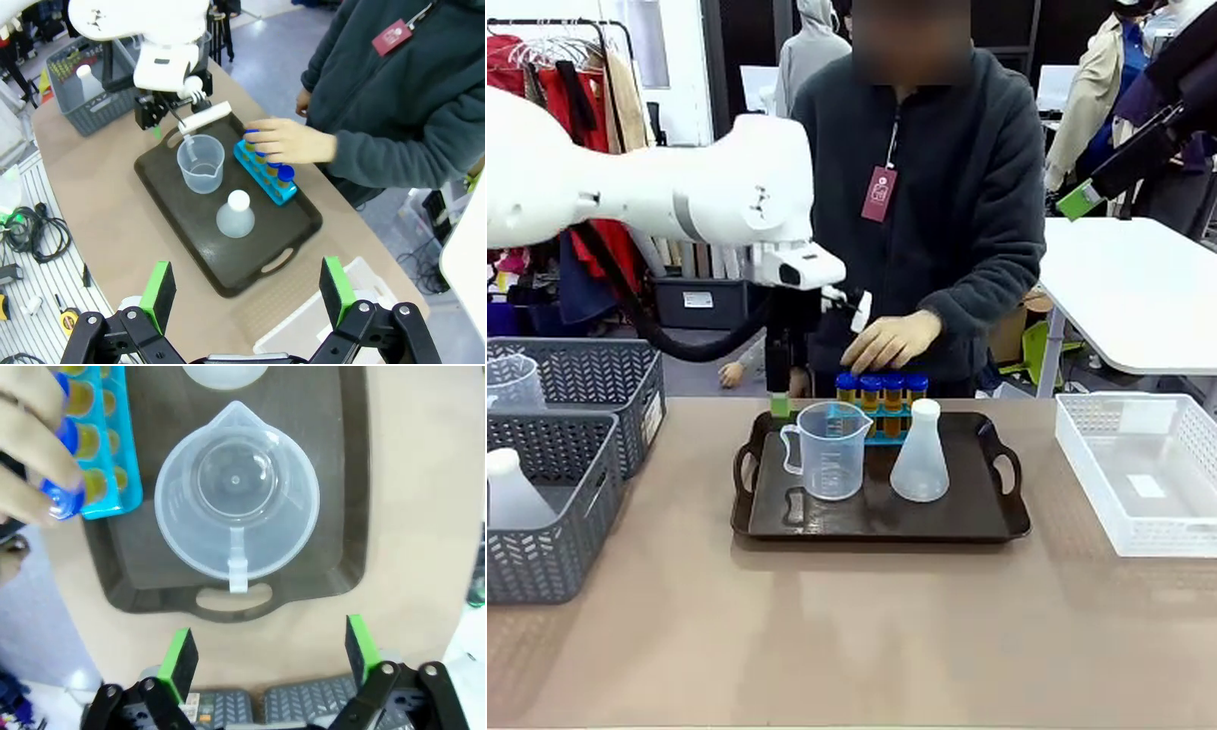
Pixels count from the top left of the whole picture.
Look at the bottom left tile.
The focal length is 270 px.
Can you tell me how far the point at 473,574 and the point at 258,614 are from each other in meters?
0.52

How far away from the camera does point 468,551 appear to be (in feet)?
1.02

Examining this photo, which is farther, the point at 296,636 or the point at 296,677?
the point at 296,677

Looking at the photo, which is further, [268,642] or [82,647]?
[82,647]

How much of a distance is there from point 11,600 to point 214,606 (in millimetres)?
1872

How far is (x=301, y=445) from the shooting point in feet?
0.82

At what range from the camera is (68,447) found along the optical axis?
0.14m

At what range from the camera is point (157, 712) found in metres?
0.08

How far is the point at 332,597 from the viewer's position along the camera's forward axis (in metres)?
0.32

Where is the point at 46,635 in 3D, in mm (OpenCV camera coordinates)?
(-1328, 553, 1446)

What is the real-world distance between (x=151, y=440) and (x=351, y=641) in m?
0.24

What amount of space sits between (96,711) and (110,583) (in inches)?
8.84

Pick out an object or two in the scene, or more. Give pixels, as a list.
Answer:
- beaker (236, 499)

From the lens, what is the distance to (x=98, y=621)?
327 mm

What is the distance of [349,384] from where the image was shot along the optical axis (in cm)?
21.6

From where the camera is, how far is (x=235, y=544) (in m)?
0.22

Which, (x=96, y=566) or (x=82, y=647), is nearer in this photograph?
(x=96, y=566)

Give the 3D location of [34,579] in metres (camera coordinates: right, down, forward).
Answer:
(-1.254, 0.162, 1.296)
